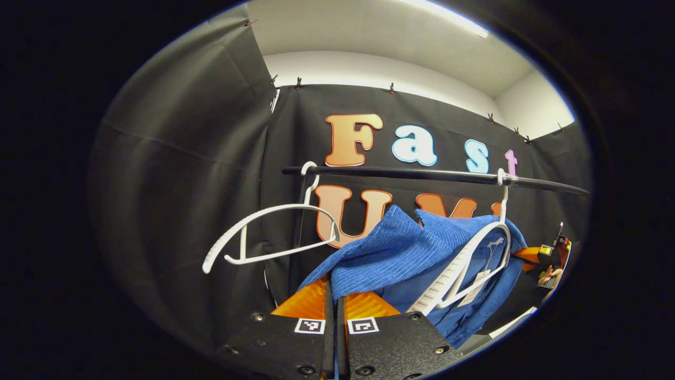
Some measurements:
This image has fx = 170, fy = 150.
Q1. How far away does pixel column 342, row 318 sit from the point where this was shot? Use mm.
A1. Roughly 68 millimeters.

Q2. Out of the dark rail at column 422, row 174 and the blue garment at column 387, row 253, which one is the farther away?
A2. the dark rail

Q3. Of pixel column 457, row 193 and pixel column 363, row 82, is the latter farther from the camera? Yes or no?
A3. Yes

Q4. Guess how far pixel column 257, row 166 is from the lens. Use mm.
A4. Depth: 765 millimeters.

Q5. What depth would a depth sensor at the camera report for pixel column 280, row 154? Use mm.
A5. Depth: 836 millimeters.

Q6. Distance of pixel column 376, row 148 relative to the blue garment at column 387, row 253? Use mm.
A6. Roughly 742 millimeters.

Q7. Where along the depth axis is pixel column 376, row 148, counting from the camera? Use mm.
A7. About 788 millimeters.

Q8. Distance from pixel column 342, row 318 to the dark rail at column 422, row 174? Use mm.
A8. It's about 237 millimeters.

